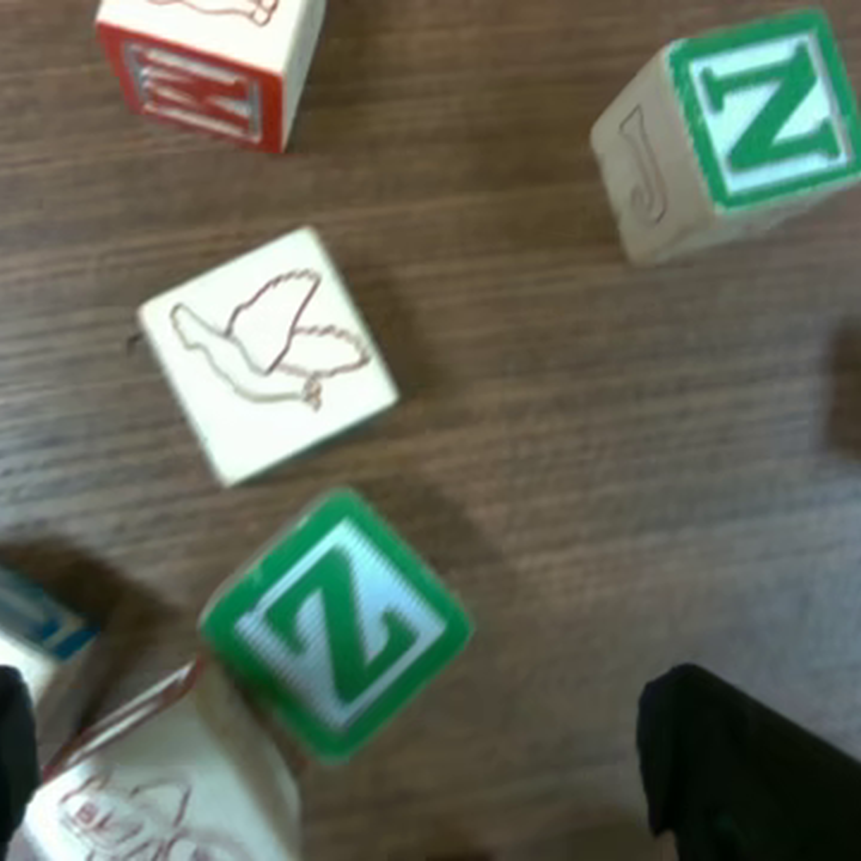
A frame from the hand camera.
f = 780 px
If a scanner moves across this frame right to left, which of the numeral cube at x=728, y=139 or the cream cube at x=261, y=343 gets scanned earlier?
the numeral cube

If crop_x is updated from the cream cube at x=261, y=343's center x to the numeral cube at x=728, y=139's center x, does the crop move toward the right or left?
right

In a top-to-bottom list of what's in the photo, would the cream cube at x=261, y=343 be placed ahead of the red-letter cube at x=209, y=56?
no

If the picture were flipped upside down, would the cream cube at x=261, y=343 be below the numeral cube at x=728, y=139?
no

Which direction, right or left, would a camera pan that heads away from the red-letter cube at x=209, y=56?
right

